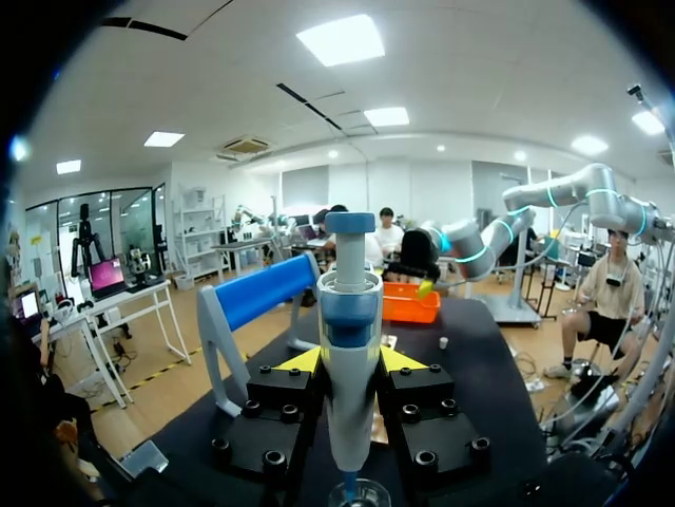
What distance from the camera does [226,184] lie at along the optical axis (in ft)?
15.41

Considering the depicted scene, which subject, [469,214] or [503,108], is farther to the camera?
[469,214]

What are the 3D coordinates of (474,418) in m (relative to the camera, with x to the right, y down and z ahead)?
(0.237, 0.292, 0.297)

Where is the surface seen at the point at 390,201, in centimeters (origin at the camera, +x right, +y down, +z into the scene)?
(106.5, -156.0, 536.5)

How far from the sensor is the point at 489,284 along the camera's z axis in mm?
3314

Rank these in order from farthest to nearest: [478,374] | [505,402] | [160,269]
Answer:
[160,269], [478,374], [505,402]

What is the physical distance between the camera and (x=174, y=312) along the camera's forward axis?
93.58 inches

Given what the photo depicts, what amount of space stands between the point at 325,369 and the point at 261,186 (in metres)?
6.71

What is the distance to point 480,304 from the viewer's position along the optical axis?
2.646 feet

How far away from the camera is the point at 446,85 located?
5.653ft

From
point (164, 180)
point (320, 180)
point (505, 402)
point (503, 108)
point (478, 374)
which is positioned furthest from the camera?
point (320, 180)

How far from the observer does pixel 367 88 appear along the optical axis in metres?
2.00

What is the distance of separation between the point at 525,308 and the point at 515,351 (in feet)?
2.76

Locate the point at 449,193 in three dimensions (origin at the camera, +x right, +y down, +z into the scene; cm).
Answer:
(248.1, -170.8, 487.9)

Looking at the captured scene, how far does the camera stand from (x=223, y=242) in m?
4.61

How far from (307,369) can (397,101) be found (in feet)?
10.42

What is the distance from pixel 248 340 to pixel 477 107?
3.92 m

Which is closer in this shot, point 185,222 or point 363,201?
point 185,222

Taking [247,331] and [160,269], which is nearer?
[247,331]

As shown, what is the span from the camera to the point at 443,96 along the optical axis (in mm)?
2009

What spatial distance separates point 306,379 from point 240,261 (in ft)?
17.94

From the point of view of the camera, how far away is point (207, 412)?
314mm

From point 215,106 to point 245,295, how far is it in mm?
2921
